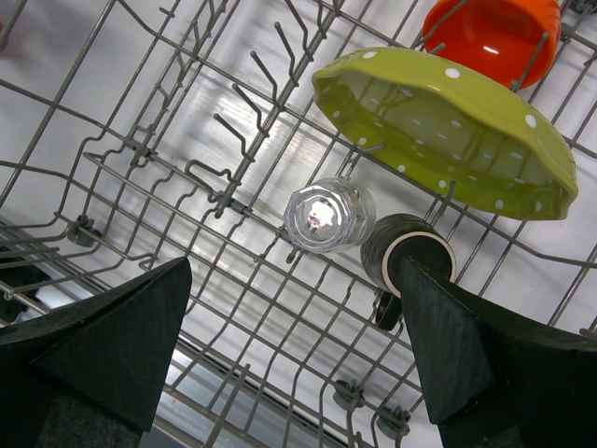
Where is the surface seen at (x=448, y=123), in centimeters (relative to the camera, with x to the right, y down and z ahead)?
(9.3, -6.4, 23.7)

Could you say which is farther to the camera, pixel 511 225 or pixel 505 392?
pixel 511 225

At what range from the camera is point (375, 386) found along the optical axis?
37.0 centimetres

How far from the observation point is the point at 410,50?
0.642 ft

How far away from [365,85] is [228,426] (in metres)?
0.237

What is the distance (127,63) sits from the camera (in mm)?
410

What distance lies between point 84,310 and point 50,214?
406 millimetres

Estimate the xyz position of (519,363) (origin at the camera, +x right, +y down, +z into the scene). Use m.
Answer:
(0.038, 0.025, 0.065)

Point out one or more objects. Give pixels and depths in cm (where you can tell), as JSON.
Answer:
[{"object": "plate", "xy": [448, 131], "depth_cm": 24.8}, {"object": "bowl", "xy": [490, 33], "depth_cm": 33.0}, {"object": "mug", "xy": [381, 245], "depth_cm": 26.5}, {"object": "glass", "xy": [328, 217]}]

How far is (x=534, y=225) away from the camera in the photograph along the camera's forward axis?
36.1 cm

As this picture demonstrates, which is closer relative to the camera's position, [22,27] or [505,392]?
[505,392]

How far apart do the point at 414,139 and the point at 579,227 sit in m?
0.206

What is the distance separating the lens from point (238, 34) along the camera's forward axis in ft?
1.285

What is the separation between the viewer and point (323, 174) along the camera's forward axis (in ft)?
1.229

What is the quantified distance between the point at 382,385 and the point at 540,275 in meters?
0.192

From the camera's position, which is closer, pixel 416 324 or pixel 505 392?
pixel 505 392

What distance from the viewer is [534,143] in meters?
0.177

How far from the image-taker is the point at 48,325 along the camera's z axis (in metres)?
0.080
